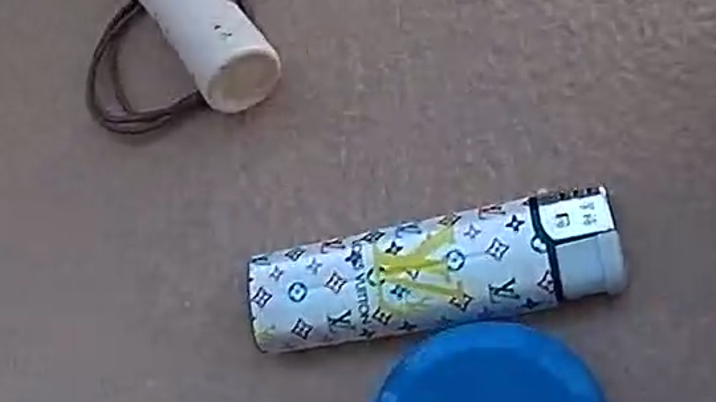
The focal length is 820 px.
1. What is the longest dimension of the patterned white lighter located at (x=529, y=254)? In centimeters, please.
7.9cm end to end.
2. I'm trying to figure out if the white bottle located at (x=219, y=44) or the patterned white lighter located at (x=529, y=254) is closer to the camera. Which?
The patterned white lighter is the nearer one.
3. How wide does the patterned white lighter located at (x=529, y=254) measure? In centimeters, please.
About 2.2cm across.
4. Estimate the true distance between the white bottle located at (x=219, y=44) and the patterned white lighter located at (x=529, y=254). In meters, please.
That's roughly 0.086m.
